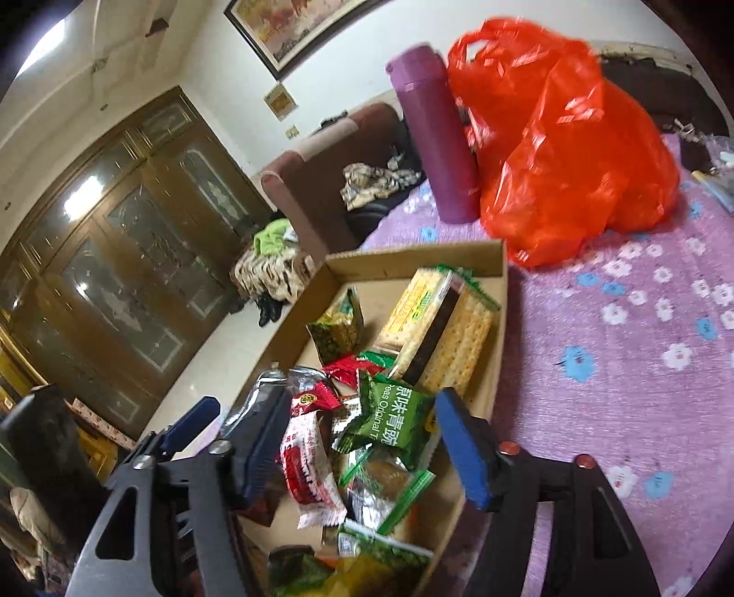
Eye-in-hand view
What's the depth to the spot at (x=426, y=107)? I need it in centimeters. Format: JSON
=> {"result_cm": 23.9}
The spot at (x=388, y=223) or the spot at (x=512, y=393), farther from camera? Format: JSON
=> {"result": "spot at (x=388, y=223)"}
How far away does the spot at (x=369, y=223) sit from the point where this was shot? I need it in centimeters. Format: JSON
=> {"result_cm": 127.5}
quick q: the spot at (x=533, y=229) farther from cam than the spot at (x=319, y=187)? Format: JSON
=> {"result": false}
